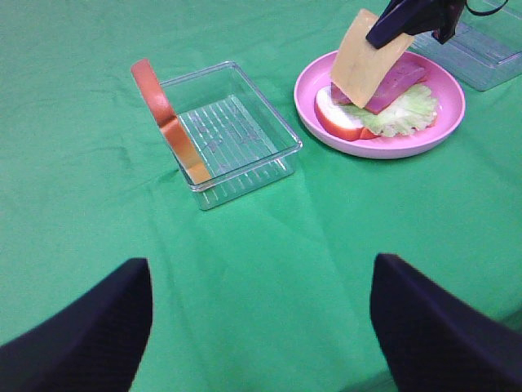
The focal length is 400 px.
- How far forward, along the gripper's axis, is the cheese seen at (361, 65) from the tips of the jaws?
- approximately 37.4 centimeters
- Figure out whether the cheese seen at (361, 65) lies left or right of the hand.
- right
